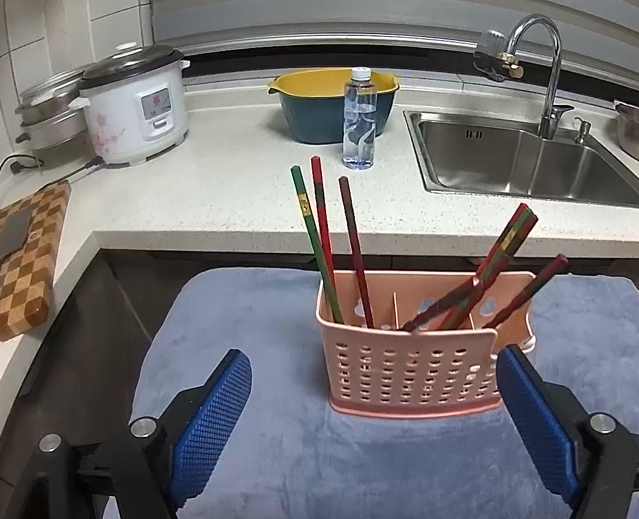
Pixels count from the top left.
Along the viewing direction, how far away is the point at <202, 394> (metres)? 0.094 m
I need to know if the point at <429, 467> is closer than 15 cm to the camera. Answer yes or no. no
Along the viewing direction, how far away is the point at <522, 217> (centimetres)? 25.0 cm
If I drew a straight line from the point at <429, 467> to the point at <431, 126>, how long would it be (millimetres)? 803 mm
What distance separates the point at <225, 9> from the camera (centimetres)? 81.8 cm
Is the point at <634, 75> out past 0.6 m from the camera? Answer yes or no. yes
